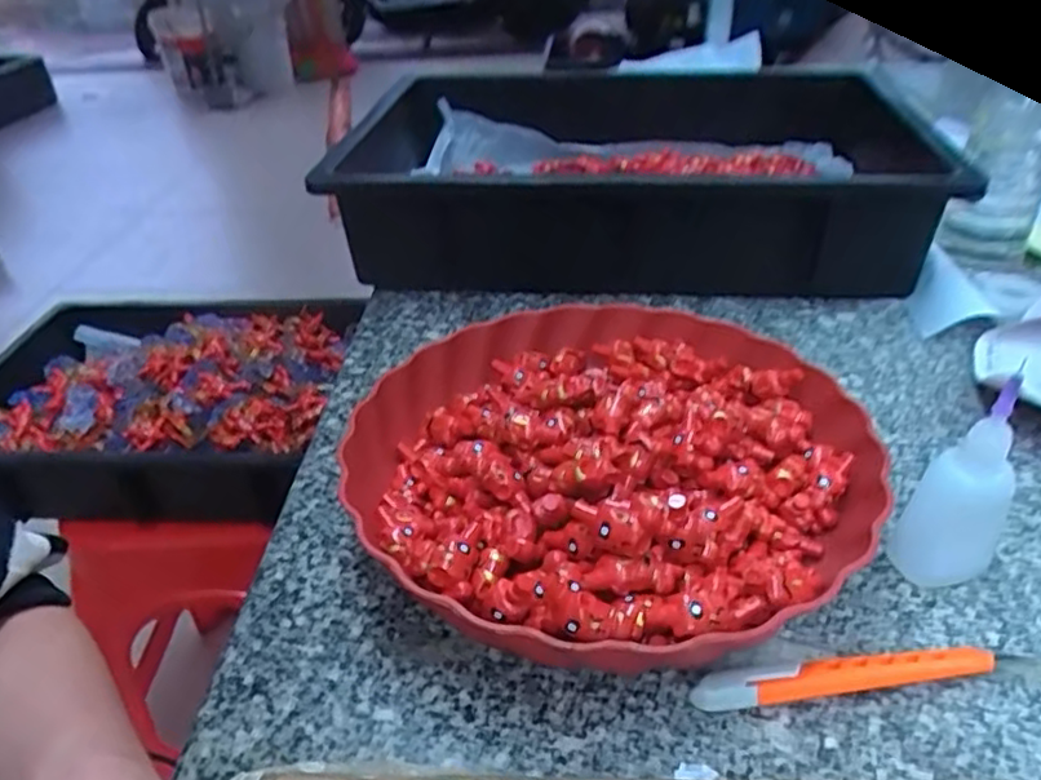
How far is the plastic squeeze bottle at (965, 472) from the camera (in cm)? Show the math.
Endpoints: (1024, 361), (913, 584)
Real size ≈ 10.6 cm
Apparent size = √((1024 − 913)² + (584 − 361)²) = 249 px
Focal length ≈ 770 px
Distance from the camera = focal length × real size ÷ apparent size = 770 × 10.6 ÷ 249 = 32.8 cm
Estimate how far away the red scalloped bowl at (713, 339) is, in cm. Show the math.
Endpoints: (339, 492), (893, 492)
Real size ≈ 27.0 cm
Apparent size = 893 − 339 = 554 px
Distance from the camera = focal length × real size ÷ apparent size = 770 × 27.0 ÷ 554 = 37.5 cm
